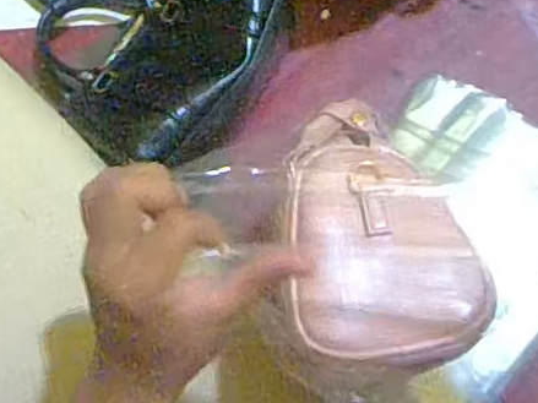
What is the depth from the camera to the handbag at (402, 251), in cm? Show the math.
Opposite edges: (362, 101), (362, 363)
Physical span across the line of sight ≈ 17.0 cm
Span in the image = 363 - 101 = 262 px
Focal length ≈ 700 px
Depth = focal length * physical span / span in the image = 700 * 17.0 / 262 = 45.4 cm
